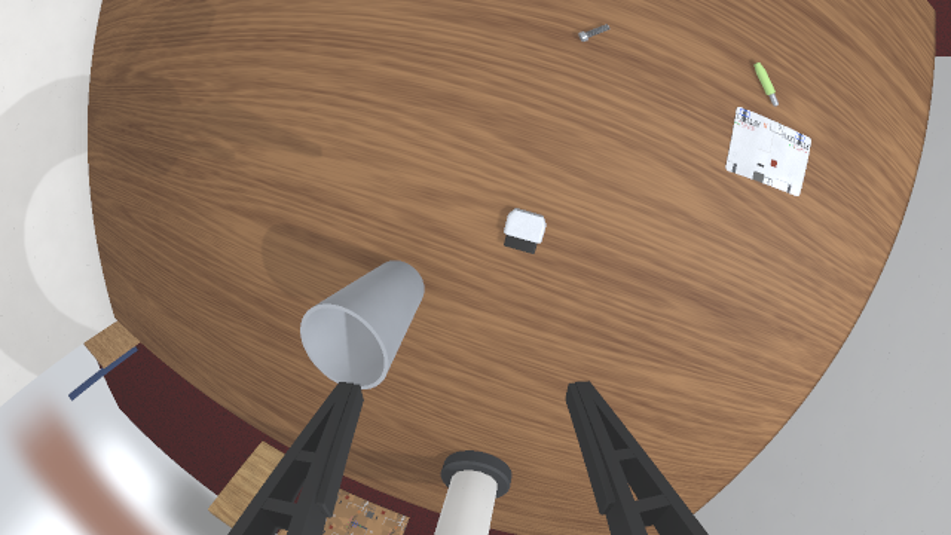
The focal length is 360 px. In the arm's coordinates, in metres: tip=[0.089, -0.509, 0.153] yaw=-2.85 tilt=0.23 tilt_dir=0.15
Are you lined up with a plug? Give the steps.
Plug: pixel (523, 231)
Going straight down, the gripper lands at: (520, 223)
Gap right in the image ≈ 0.002 m
Gap up in the image ≈ -0.006 m
Image right, in the arm's axes = (cos(yaw), sin(yaw)) = (cos(-2.85), sin(-2.85)) = (-0.958, -0.287)
Image up, in the arm's axes = (-sin(yaw), cos(yaw)) = (0.287, -0.958)
Move = gap right × image right + gap up × image up = 0.002 × (-0.958, -0.287) + (-0.006) × (0.287, -0.958) = (-0.004, 0.005) m
Target = tip + move = (0.089, -0.509) + (-0.004, 0.005) = (0.085, -0.504) m
Length of the move = √((-0.004)² + 0.005²) = 0.006 m
Lined up (within 0.02 m)? 0.006 < 0.02, so yes
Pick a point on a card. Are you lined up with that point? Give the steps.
Card: pixel (767, 152)
Going straight down, the gripper lands at: (520, 223)
Gap right in the image ≈ 0.205 m
Gap up in the image ≈ 0.079 m
Image right, in the arm's axes = (cos(yaw), sin(yaw)) = (cos(-2.85), sin(-2.85)) = (-0.958, -0.287)
Image up, in the arm's axes = (-sin(yaw), cos(yaw)) = (0.287, -0.958)
Move = gap right × image right + gap up × image up = 0.205 × (-0.958, -0.287) + 0.079 × (0.287, -0.958) = (-0.174, -0.135) m
Target = tip + move = (0.089, -0.509) + (-0.174, -0.135) = (-0.085, -0.644) m
Length of the move = √((-0.174)² + (-0.135)²) = 0.220 m
Lined up (within 0.02 m)? 0.220 ≥ 0.02, so no
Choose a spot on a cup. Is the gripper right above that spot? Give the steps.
Cup: pixel (349, 339)
Going straight down, the gripper lands at: (520, 223)
Gap right in the image ≈ -0.128 m
Gap up in the image ≈ -0.090 m
Image right, in the arm's axes = (cos(yaw), sin(yaw)) = (cos(-2.85), sin(-2.85)) = (-0.958, -0.287)
Image up, in the arm's axes = (-sin(yaw), cos(yaw)) = (0.287, -0.958)
Move = gap right × image right + gap up × image up = -0.128 × (-0.958, -0.287) + (-0.090) × (0.287, -0.958) = (0.097, 0.123) m
Target = tip + move = (0.089, -0.509) + (0.097, 0.123) = (0.186, -0.386) m
Length of the move = √(0.097² + 0.123²) = 0.157 m
Lined up (within 0.02 m)? 0.157 ≥ 0.02, so no
